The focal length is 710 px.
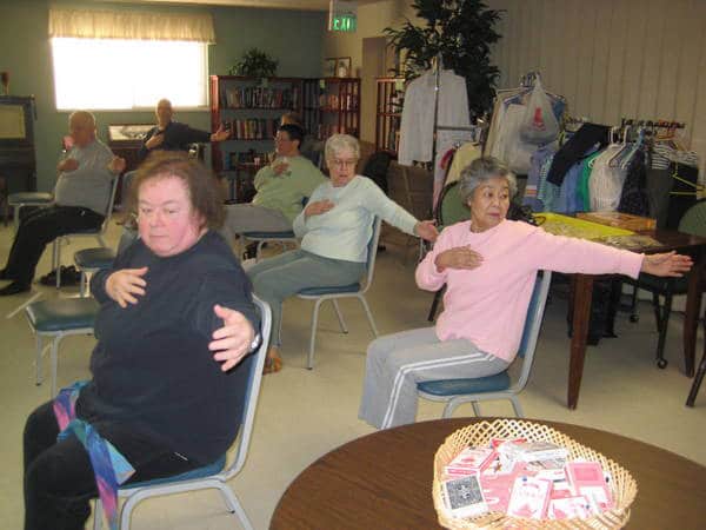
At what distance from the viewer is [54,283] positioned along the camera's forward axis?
5051 millimetres

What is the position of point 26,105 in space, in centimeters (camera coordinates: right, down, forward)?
(-349, -171, 758)

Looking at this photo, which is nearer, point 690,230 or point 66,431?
point 66,431

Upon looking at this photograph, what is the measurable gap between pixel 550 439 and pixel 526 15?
5.13m

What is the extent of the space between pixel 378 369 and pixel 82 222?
3.17m

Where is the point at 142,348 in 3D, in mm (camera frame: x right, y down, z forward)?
(-492, 194, 1659)

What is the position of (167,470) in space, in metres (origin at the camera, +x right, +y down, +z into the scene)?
(-0.45, 0.50, 1.74)

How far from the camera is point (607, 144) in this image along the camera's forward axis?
4473 mm

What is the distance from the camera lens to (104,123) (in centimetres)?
835

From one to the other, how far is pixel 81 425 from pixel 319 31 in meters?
8.36

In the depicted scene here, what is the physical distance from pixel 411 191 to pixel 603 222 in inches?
98.8

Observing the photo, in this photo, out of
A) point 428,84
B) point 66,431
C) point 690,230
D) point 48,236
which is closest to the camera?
point 66,431

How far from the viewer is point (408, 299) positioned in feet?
16.0

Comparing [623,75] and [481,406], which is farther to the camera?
[623,75]

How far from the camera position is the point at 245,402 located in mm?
1818

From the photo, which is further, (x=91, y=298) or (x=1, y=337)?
(x=1, y=337)

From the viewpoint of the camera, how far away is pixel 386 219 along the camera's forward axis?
11.2 ft

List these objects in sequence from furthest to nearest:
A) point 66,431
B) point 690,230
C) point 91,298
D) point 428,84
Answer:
1. point 428,84
2. point 690,230
3. point 91,298
4. point 66,431

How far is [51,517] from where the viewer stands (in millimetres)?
1617

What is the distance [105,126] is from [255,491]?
6.83 meters

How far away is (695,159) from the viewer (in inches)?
173

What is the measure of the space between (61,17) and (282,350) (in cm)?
596

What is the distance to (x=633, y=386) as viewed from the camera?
3490mm
